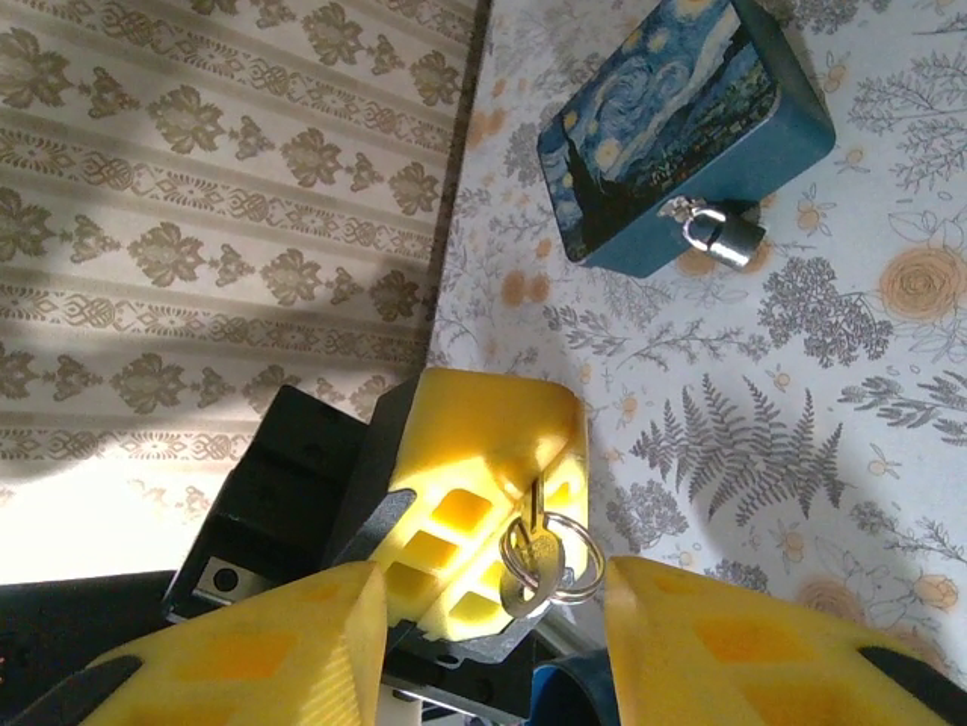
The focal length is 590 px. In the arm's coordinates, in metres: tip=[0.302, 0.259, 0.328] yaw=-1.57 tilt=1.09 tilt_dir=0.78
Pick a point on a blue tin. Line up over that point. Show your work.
Blue tin: pixel (665, 121)
Going straight down, the gripper lands: right of the picture
Offset right in the picture ≈ -0.116 m
Offset up in the picture ≈ 0.251 m
Picture right, in the arm's axes = (cos(yaw), sin(yaw)) = (cos(-1.57), sin(-1.57)) = (0.001, -1.000)
Picture up, in the arm's axes = (-sin(yaw), cos(yaw)) = (1.000, 0.001)
Move = offset right × picture right + offset up × picture up = -0.116 × (0.001, -1.000) + 0.251 × (1.000, 0.001) = (0.251, 0.116) m
Target = tip + move = (0.302, 0.259) + (0.251, 0.116) = (0.553, 0.375) m
Distance to move = √(0.251² + 0.116²) = 0.277 m
Already lined up (within 0.02 m)? 0.277 ≥ 0.02, so no
